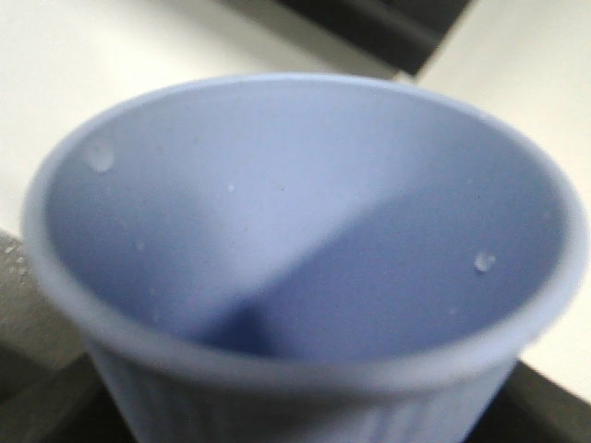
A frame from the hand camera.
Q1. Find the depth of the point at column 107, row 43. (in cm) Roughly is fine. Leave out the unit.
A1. 33

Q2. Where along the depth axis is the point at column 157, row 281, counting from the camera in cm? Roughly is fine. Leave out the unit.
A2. 10

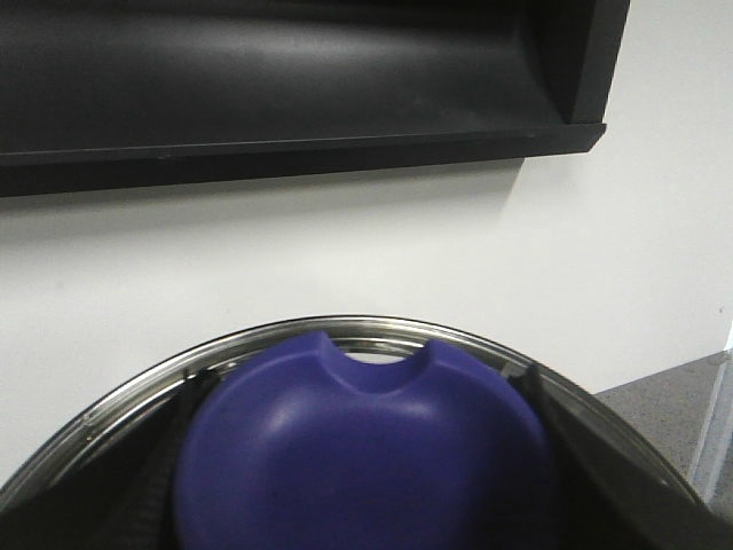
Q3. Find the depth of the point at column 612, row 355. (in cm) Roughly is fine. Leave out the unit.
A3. 63

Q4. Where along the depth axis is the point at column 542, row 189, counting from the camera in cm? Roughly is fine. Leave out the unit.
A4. 50

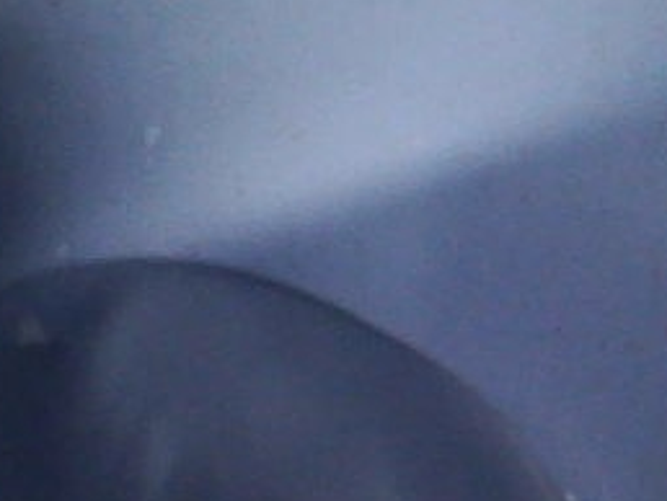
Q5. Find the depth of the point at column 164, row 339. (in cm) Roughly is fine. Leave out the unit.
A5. 12

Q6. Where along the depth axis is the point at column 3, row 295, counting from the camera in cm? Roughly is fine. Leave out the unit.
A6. 12

